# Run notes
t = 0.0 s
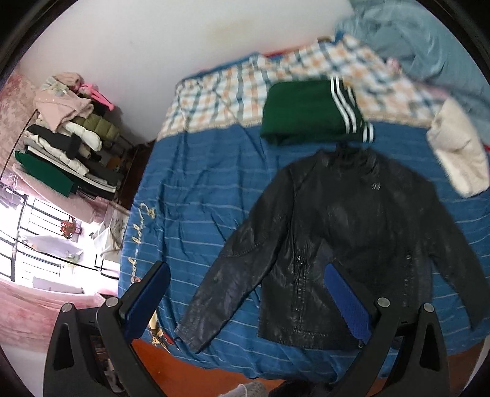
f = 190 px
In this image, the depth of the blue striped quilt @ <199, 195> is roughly 58 centimetres.
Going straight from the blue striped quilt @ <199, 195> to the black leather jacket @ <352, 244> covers 45 centimetres.
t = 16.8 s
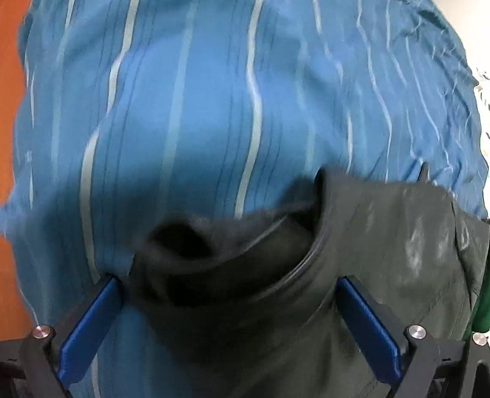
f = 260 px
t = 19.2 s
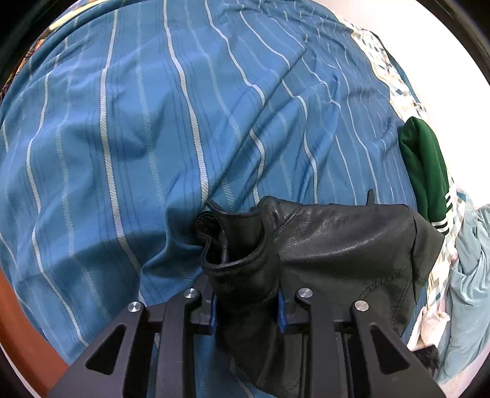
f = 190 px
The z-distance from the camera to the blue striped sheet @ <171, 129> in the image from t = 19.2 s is 13 centimetres.
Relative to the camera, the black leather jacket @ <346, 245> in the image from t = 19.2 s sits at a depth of 13 centimetres.
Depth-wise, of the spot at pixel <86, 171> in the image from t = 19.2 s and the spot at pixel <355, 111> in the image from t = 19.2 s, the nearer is the spot at pixel <86, 171> in the image from t = 19.2 s.
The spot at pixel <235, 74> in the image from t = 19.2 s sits 16 centimetres from the camera.
